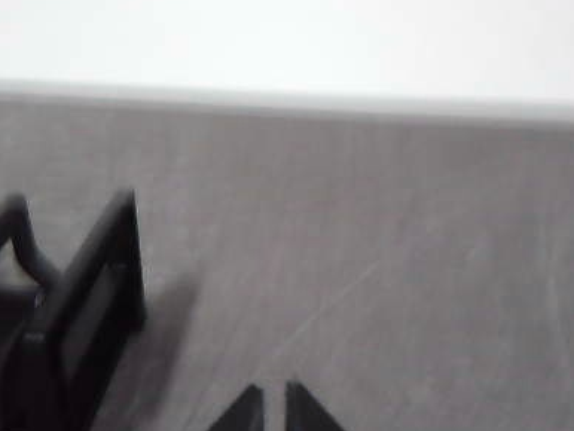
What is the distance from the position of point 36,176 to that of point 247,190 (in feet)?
0.55

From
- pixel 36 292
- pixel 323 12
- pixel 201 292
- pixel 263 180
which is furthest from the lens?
pixel 323 12

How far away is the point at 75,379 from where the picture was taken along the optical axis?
25.5cm

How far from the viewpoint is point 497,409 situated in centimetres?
30.6

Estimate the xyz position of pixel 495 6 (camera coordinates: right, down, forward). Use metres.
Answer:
(0.207, -0.207, 0.684)

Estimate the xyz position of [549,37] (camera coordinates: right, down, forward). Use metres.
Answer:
(0.265, -0.179, 0.696)

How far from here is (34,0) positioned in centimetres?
70.0

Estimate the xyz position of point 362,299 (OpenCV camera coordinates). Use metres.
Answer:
(0.043, 0.048, 0.384)

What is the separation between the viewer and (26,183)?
50.9cm

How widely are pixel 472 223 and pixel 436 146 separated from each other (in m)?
0.15

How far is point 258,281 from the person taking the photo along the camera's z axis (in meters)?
0.40

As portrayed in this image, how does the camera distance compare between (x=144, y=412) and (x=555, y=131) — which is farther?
(x=555, y=131)

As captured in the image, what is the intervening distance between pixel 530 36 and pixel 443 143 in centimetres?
17.5

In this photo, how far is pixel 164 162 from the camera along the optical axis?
1.816ft

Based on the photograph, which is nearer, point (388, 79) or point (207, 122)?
point (207, 122)

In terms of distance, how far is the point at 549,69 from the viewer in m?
0.71

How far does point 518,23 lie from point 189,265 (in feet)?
1.51

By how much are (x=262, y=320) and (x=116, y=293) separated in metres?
0.09

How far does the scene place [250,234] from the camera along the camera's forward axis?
447mm

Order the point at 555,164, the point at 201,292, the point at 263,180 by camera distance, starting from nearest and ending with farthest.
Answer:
1. the point at 201,292
2. the point at 263,180
3. the point at 555,164

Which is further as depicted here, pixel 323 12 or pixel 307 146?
pixel 323 12

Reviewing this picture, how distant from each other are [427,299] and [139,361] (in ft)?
0.55

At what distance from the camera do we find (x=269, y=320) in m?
0.36
